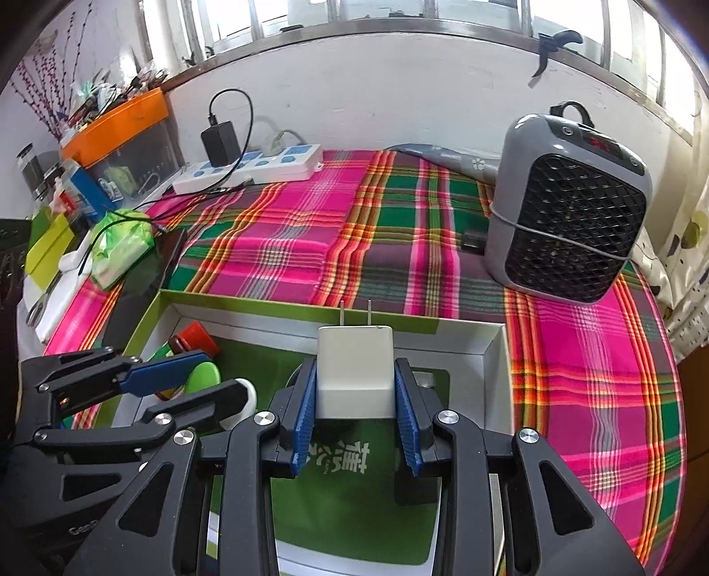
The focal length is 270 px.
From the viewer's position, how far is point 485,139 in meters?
0.318

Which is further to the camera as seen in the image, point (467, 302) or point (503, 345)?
point (467, 302)

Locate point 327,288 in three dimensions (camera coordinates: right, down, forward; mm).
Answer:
(-19, -7, 205)

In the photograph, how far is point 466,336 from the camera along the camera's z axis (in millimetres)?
142

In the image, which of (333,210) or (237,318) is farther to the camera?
(333,210)

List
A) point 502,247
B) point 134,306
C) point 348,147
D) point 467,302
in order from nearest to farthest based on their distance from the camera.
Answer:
point 502,247, point 467,302, point 134,306, point 348,147

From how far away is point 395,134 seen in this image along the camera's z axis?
360 mm

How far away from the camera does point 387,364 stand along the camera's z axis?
4.16 inches

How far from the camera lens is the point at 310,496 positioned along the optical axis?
0.114 metres

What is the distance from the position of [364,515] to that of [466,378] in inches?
3.82

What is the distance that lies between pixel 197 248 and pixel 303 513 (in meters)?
0.257

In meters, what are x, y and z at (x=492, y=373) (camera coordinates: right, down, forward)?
(0.078, 0.043, 0.134)

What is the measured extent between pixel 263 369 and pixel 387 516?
11.5 cm

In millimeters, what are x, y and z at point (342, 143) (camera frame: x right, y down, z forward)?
(-16, -249, 392)

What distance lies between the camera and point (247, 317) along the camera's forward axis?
0.172m

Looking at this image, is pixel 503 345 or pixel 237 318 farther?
pixel 237 318

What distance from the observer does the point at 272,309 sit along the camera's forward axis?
0.158 meters

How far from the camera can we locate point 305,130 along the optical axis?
39.0 centimetres

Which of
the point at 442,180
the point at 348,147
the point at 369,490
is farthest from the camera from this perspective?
the point at 348,147

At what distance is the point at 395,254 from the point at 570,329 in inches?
6.06

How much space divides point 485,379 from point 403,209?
18.6 centimetres

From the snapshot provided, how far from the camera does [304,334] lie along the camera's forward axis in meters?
0.171

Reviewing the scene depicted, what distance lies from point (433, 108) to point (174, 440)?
1.428ft
